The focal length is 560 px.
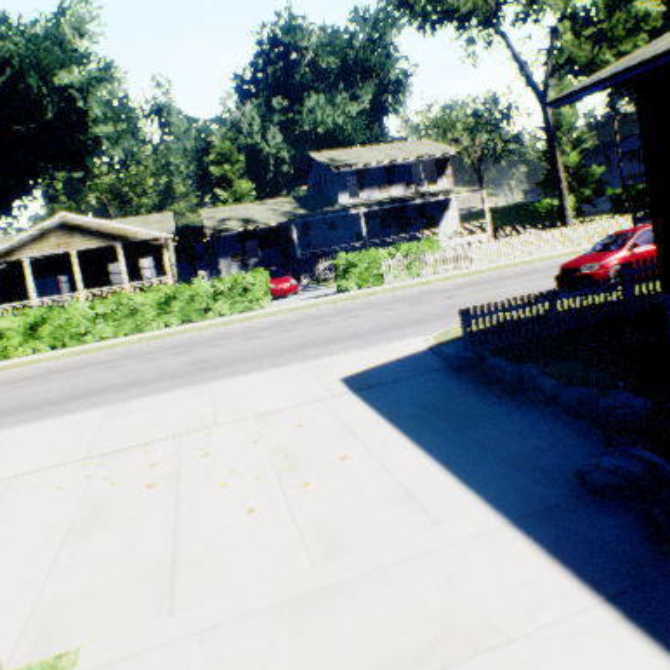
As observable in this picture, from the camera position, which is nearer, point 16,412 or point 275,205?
point 16,412

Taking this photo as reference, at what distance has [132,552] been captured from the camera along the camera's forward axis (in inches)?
245

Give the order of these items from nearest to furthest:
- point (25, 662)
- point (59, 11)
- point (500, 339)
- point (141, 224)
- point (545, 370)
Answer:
1. point (25, 662)
2. point (545, 370)
3. point (500, 339)
4. point (141, 224)
5. point (59, 11)

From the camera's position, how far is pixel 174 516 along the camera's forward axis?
22.6 ft

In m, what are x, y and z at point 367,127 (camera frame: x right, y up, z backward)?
(3.57, 22.79, -58.14)

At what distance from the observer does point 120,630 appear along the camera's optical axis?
4993 millimetres

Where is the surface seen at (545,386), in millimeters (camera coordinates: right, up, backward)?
(3060, -693, -8025)

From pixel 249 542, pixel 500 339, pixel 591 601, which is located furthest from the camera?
pixel 500 339

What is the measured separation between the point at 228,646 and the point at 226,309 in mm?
21426

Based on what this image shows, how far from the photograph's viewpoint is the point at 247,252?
1672 inches

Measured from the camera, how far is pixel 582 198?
6322cm

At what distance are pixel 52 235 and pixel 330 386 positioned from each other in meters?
27.5

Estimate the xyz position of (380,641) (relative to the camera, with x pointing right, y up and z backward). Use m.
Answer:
(0.35, -2.17, -4.27)

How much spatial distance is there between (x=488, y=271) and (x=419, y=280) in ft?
10.9

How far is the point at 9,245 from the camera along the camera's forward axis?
3184 centimetres

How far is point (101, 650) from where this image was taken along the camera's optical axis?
15.8ft

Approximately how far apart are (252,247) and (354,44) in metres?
35.6

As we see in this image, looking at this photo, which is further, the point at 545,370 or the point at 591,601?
the point at 545,370

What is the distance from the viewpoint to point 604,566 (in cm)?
455

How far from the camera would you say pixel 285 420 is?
377 inches

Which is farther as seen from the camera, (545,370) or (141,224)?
(141,224)

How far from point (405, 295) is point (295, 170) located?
44.7 meters

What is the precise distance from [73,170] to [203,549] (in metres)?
73.6
